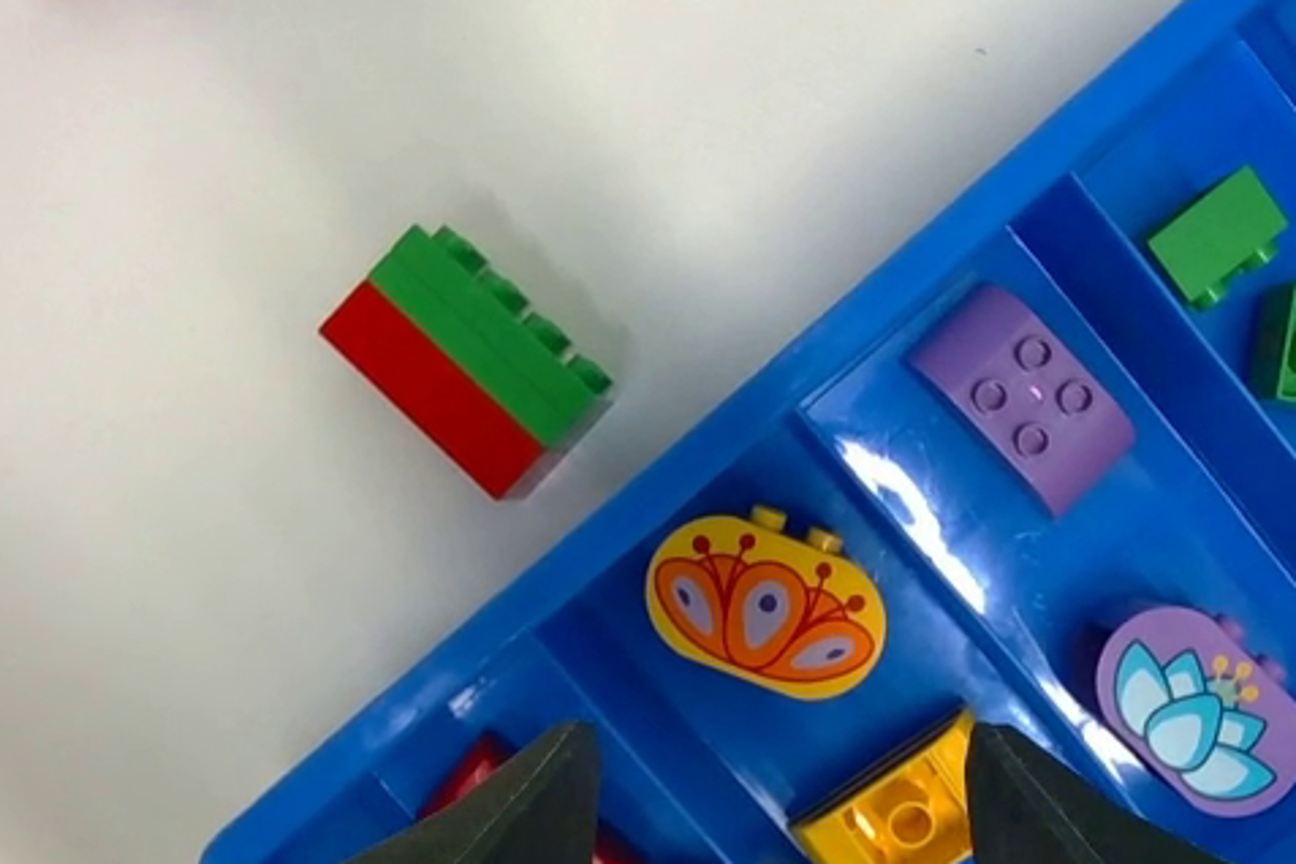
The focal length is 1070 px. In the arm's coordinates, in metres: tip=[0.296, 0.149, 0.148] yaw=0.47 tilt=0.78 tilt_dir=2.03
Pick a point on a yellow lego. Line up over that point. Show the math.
Yellow lego: at (897, 835)
Where the gripper would land: (783, 640)
Error right in the picture ≈ 0.031 m
Error up in the picture ≈ -0.056 m
Picture right, in the arm's axes = (cos(yaw), sin(yaw)) = (cos(0.47), sin(0.47)) = (0.892, 0.453)
Picture up, in the arm's axes = (-sin(yaw), cos(yaw)) = (-0.453, 0.892)
Move = error right × picture right + error up × picture up = 0.031 × (0.892, 0.453) + (-0.056) × (-0.453, 0.892) = (0.053, -0.036) m
Target = tip + move = (0.296, 0.149) + (0.053, -0.036) = (0.349, 0.113) m
Length of the move = √(0.053² + (-0.036)²) = 0.064 m
Lined up before the move (within 0.02 m)? 0.064 ≥ 0.02, so no
